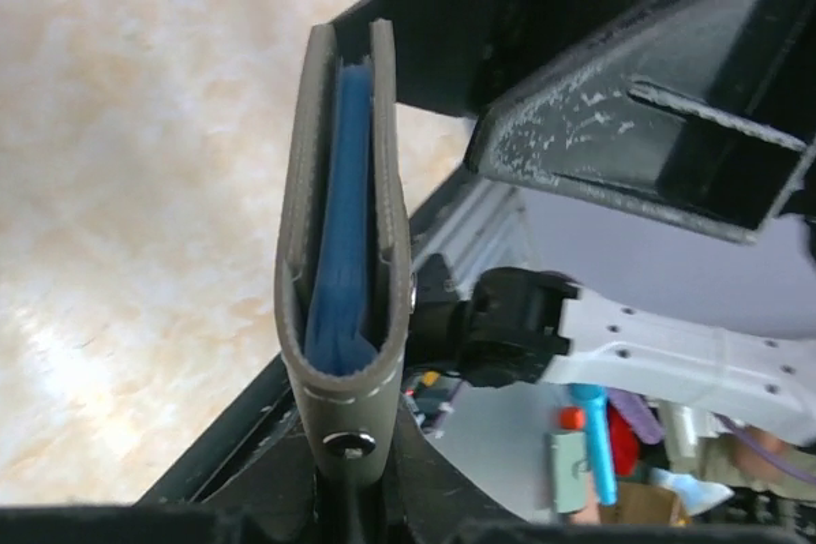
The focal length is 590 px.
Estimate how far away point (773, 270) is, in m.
0.64
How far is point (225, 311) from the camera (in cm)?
39.5
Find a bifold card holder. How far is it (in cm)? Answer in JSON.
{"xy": [341, 251], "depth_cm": 7.7}
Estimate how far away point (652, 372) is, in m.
0.42
